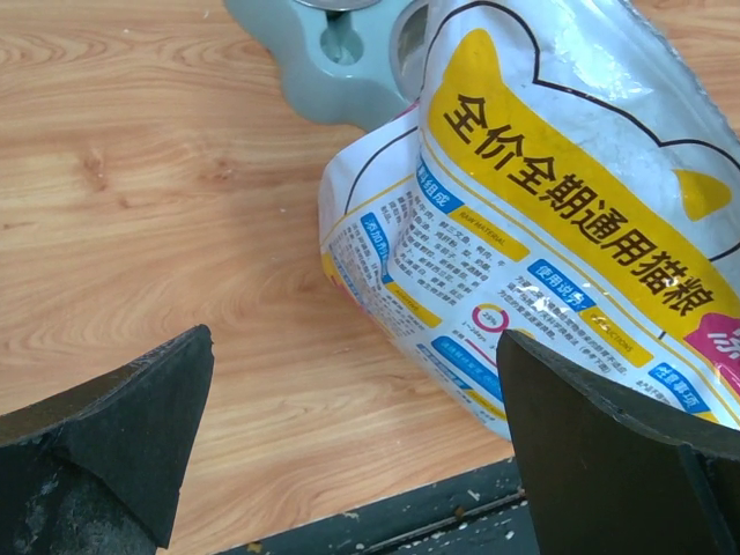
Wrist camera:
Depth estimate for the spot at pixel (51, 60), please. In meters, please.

0.364 meters.

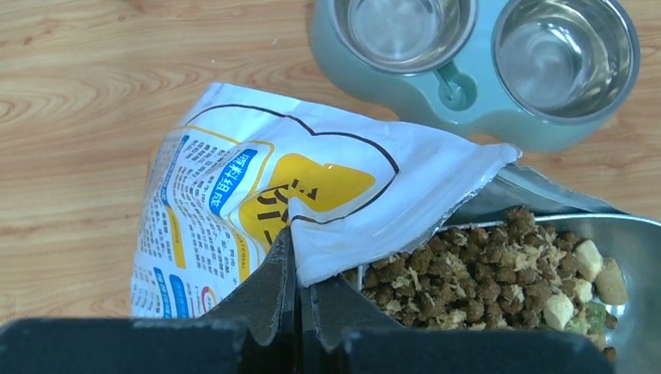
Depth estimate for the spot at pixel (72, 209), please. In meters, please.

0.404 meters.

